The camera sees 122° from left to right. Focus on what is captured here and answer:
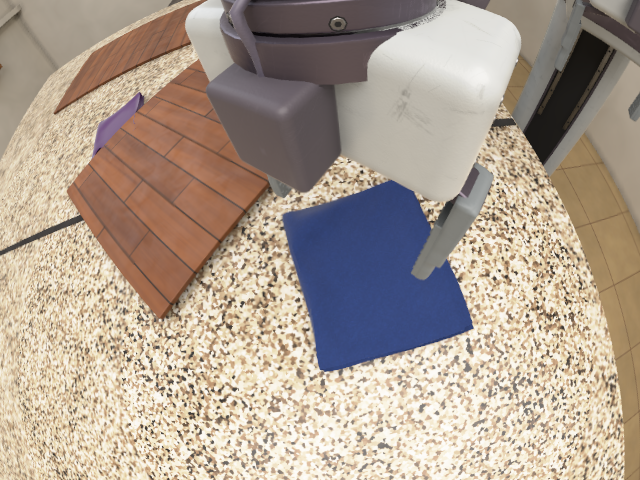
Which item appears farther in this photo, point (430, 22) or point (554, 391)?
point (554, 391)

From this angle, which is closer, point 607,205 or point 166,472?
point 166,472

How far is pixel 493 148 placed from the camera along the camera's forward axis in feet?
1.25

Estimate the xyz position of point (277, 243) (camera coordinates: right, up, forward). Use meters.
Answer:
(-0.052, -0.004, 0.362)

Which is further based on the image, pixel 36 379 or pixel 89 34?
pixel 89 34

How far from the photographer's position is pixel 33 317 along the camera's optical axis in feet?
1.20

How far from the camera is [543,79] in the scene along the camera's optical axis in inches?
20.05

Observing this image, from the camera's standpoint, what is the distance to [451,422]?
0.25m

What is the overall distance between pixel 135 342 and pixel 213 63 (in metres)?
0.37

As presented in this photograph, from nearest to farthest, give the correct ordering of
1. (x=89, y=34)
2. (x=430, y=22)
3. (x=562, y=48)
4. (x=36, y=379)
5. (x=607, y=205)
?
(x=430, y=22), (x=562, y=48), (x=36, y=379), (x=607, y=205), (x=89, y=34)

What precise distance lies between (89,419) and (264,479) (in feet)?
0.91

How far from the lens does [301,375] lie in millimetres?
297

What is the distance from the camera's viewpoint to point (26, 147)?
630mm

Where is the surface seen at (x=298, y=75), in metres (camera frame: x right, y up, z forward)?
(-0.005, 0.039, 0.065)

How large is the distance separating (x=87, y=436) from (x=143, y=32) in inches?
45.88

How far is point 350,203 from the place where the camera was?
36.6cm

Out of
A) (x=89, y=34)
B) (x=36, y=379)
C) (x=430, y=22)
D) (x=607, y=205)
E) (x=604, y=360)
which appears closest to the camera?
(x=430, y=22)

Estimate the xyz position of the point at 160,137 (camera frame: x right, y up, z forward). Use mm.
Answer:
(-283, 182, 460)

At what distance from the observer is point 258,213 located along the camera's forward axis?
38.3 cm

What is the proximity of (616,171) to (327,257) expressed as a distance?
1.83 metres

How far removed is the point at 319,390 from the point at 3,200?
1038 mm

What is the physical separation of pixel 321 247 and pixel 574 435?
40.3 cm

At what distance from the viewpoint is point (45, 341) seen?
0.34m
